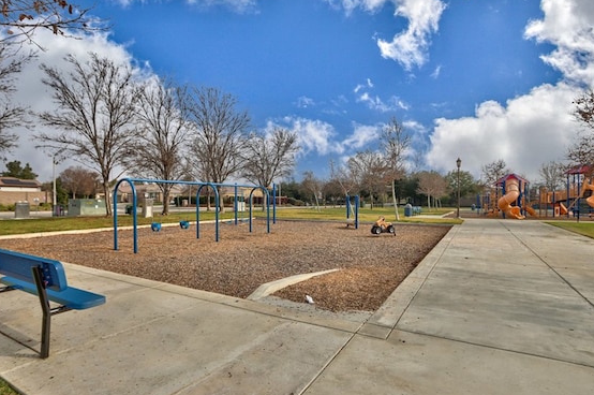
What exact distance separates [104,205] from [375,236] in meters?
25.8

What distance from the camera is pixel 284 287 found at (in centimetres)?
530

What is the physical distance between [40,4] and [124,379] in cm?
353

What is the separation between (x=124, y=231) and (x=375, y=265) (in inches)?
467

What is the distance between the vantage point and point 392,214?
3502cm

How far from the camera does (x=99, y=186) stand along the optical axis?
6200 centimetres

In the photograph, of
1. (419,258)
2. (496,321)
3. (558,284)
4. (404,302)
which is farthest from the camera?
(419,258)

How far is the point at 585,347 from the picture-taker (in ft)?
10.2

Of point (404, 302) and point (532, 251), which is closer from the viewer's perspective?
point (404, 302)

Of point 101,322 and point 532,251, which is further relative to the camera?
point 532,251

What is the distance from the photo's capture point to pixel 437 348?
3.09 metres

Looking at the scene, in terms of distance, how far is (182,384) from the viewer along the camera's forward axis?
251 centimetres

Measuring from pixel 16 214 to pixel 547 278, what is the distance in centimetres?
3156

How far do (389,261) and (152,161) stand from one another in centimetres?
2297

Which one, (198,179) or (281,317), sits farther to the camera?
(198,179)

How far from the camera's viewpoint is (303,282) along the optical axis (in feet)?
18.3

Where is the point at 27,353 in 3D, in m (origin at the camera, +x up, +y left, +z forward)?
(-1.42, 2.45, 3.08)

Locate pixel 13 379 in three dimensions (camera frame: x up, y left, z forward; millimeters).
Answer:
(-1411, 2200, 2631)

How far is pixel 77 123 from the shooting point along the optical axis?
2296 cm

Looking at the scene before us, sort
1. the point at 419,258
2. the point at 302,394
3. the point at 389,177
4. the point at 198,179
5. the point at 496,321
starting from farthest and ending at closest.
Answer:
the point at 198,179 → the point at 389,177 → the point at 419,258 → the point at 496,321 → the point at 302,394

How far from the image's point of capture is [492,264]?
710cm

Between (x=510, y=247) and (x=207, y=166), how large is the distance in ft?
110

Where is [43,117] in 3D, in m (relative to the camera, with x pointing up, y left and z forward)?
(5.10, 16.24, 21.87)
